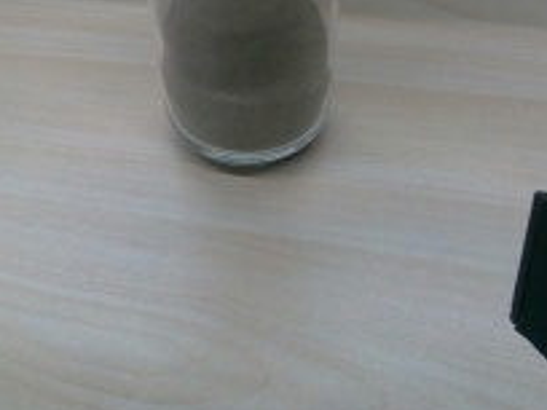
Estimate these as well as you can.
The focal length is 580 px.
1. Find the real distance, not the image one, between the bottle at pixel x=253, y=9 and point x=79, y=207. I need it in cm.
approximately 9.1 cm
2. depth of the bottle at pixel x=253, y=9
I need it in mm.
approximately 152 mm
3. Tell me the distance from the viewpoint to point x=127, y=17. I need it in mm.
approximately 268 mm
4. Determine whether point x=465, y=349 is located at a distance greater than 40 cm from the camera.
no
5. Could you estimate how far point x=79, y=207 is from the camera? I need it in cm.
approximately 19.4 cm
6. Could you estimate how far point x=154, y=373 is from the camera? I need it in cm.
approximately 15.8 cm
